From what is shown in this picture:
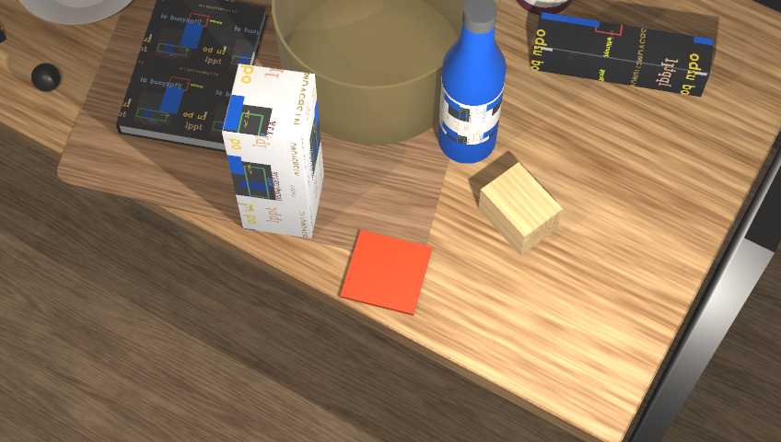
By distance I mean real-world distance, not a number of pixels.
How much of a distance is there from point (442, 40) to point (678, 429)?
75.3 centimetres

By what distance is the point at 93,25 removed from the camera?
1.480 m

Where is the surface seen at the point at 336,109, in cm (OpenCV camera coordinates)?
(-5.3, -11.0, 135.9)

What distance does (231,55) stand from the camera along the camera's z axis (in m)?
1.439

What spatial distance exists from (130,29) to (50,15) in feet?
0.279

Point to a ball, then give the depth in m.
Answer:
(45, 77), 1.420 m

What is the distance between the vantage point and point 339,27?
147.3 centimetres

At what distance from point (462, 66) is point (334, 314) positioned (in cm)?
80.2

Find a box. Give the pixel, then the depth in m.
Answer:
(274, 149), 1.211 m

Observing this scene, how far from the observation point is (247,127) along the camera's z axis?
1198 mm

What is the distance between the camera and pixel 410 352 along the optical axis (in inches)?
77.83

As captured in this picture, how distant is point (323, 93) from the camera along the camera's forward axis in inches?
52.87

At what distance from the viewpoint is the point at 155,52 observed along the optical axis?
1440 mm

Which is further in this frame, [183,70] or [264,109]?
[183,70]

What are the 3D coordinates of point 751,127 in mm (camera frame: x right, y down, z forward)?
(374, -97, 1426)

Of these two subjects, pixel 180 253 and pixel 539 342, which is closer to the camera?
pixel 539 342

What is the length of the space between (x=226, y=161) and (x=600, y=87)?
39.8 cm

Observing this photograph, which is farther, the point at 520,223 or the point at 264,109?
the point at 520,223

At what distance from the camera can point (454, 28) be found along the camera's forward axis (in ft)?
4.807
